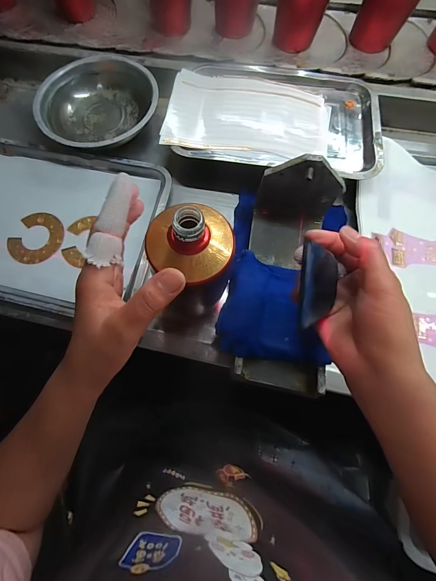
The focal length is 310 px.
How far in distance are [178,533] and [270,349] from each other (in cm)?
19.1

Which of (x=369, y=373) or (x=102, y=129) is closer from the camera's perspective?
(x=369, y=373)

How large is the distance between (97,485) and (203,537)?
194mm

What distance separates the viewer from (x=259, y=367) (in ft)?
1.270

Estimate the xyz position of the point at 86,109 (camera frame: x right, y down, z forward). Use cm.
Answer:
(-23.5, -32.5, 48.5)

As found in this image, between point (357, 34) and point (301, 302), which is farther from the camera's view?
point (357, 34)

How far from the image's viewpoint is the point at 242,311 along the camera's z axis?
385 millimetres

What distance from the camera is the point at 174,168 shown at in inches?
18.99

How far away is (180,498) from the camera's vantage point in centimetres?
31.6

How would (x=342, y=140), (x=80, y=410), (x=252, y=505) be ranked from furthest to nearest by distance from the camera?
(x=342, y=140) → (x=252, y=505) → (x=80, y=410)

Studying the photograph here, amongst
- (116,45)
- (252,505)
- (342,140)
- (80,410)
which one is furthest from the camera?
(116,45)

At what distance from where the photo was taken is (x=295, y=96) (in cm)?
47.4

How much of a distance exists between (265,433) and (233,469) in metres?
0.131

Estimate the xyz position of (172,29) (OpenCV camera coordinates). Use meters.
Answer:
(-0.086, -0.500, 0.512)

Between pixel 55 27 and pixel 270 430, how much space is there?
2.705 feet

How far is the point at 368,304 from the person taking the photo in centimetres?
25.1

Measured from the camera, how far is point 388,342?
0.246 metres

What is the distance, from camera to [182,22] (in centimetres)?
50.8

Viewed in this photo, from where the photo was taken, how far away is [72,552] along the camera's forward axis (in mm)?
343

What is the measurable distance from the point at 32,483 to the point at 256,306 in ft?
0.898

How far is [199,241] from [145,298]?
7.1 cm

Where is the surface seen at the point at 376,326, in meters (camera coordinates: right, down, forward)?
(0.115, 0.023, 0.249)

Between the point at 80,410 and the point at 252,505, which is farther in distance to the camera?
the point at 252,505
